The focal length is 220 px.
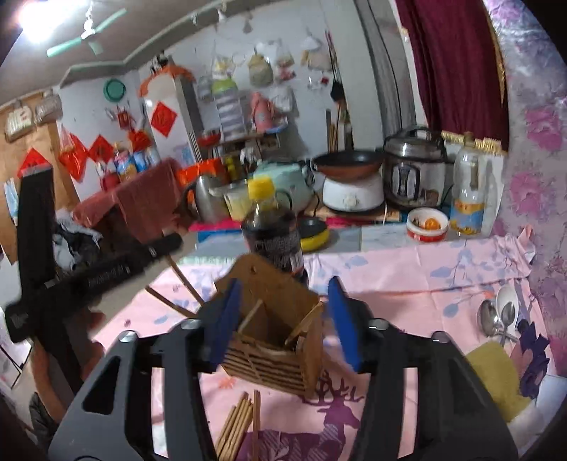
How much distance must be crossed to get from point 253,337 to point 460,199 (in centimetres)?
58.4

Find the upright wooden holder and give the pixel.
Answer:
(272, 339)

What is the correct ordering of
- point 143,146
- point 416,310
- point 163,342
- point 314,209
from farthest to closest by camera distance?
point 143,146
point 314,209
point 416,310
point 163,342

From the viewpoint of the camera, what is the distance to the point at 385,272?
16.74 inches

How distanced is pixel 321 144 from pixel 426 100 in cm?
159.9

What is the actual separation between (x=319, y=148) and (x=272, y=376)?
222.9cm

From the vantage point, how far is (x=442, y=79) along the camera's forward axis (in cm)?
48.5

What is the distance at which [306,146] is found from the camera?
7.197 ft

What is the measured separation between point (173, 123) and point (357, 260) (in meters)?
2.34

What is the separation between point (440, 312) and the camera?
0.955ft

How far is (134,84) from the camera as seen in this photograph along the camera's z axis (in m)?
1.95

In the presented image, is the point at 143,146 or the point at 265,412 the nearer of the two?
the point at 265,412

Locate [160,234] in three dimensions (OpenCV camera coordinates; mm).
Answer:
(-1086, 65, 1694)

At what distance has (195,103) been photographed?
2070 millimetres

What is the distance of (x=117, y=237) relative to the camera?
71.88 inches

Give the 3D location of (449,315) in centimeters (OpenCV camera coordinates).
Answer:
(28.9, 15.4, 27.8)

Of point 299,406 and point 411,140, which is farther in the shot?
point 411,140

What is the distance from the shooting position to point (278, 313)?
25.7cm
